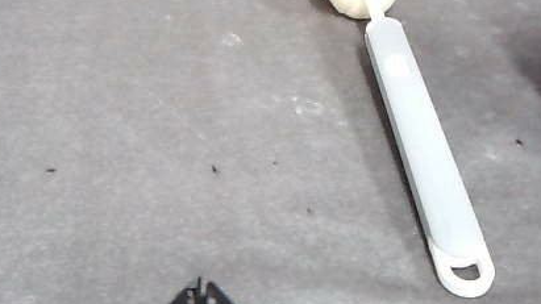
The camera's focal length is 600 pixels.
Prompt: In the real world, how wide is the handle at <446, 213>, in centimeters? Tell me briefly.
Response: From the image, the width of the handle at <446, 213> is estimated at 2.0 centimeters.

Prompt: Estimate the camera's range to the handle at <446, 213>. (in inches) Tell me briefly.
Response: In this image, the depth of the handle at <446, 213> is roughly 9.2 inches.

